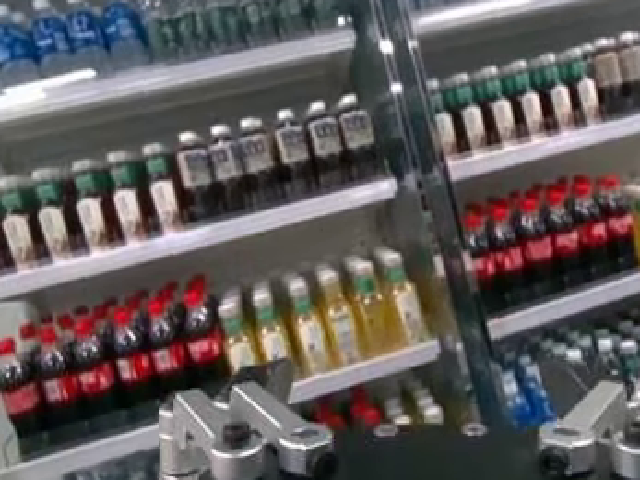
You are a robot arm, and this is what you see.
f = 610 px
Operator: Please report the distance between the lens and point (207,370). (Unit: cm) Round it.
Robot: Point (207,370) sits about 128 centimetres away.
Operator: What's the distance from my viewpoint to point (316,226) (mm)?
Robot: Roughly 1559 millimetres.
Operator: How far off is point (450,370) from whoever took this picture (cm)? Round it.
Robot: 127 centimetres or so.
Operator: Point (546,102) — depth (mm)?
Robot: Approximately 1377 millimetres.
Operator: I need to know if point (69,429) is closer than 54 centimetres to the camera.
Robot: no
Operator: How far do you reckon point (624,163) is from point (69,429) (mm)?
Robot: It comes to 1568 millimetres.
